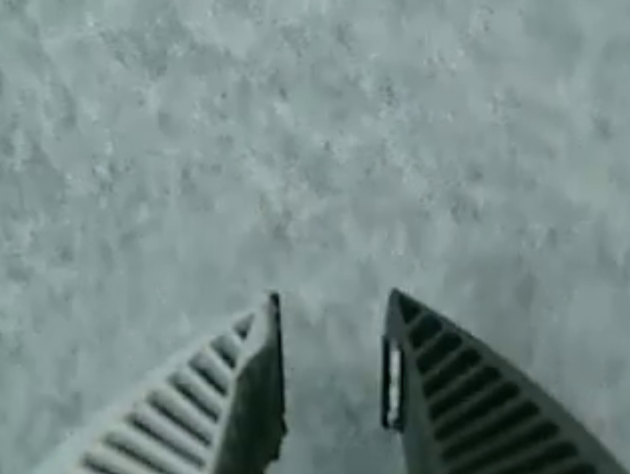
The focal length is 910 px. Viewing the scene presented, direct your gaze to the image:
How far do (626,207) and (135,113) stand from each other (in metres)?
0.10

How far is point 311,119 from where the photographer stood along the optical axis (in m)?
0.18

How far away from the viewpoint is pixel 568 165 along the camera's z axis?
0.611 feet

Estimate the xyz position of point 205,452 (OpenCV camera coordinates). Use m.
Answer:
(-0.011, 0.023, 0.098)

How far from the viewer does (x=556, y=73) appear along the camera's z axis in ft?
0.62

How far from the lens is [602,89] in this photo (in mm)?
191

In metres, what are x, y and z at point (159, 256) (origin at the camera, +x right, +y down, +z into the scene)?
(-0.028, 0.003, 0.166)

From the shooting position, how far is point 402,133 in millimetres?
179

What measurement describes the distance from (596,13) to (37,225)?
0.12 m

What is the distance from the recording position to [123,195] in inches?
6.54

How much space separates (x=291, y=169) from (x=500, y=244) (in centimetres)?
4.4

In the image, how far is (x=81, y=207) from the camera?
0.16 metres

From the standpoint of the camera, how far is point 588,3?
19.3 centimetres

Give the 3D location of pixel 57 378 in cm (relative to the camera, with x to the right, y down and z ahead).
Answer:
(-4.3, 2.4, 15.9)

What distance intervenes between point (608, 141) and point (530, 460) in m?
0.11

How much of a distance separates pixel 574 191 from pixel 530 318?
0.093ft

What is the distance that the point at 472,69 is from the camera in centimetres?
18.5

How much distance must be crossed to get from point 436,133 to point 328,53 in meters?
0.03
